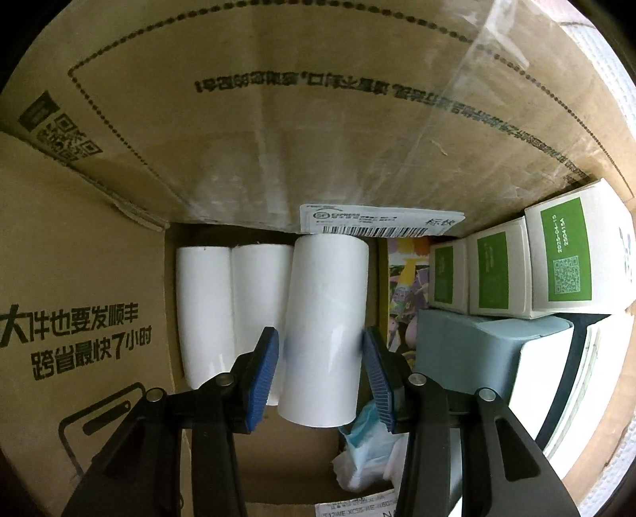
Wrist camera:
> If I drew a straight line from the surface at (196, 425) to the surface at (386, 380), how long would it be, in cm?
6.8 centimeters
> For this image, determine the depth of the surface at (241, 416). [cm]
6.6 centimeters
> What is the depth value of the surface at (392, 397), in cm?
7.5 centimeters
